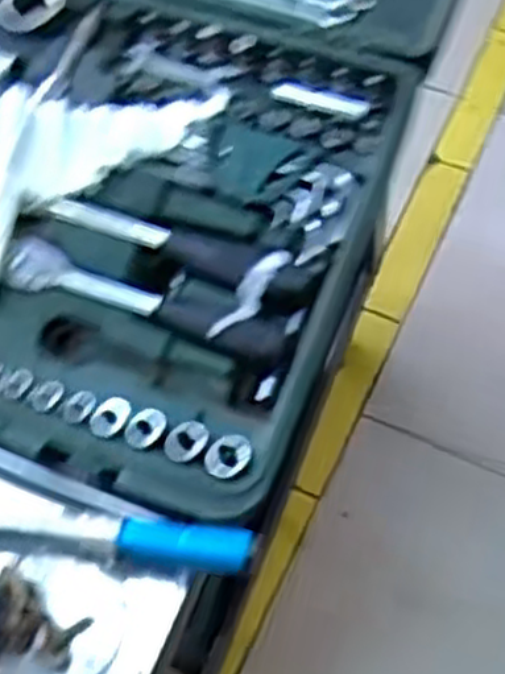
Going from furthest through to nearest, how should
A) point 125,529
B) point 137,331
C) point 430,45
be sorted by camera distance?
point 430,45
point 137,331
point 125,529

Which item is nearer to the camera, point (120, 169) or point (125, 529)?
point (125, 529)

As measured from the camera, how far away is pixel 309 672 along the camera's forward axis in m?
1.381

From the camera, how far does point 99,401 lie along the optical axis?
588 mm

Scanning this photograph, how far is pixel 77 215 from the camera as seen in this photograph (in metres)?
0.648

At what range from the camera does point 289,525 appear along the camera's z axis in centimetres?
142.5

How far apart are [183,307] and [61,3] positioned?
24.9 cm

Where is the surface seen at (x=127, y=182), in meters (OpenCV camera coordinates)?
(-0.083, -0.102, 0.657)

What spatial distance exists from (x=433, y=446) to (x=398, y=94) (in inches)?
34.83

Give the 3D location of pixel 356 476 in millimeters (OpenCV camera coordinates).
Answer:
(153, 204, 1456)

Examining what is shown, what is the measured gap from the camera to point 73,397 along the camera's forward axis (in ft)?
1.941

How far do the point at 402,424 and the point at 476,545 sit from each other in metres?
0.206

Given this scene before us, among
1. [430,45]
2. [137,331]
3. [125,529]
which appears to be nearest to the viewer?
[125,529]

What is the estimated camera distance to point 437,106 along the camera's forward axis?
165.9 centimetres

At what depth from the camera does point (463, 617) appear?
4.558ft

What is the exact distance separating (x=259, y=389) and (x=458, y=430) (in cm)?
93.9

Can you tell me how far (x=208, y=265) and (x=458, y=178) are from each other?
3.517 ft

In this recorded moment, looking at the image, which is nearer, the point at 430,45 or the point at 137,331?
the point at 137,331

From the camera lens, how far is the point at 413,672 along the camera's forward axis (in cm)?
137.9

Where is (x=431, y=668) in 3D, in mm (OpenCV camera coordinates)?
(248, 456, 1377)

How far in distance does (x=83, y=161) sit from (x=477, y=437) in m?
0.987

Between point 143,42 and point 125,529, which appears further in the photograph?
point 143,42

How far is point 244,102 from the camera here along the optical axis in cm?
68.2
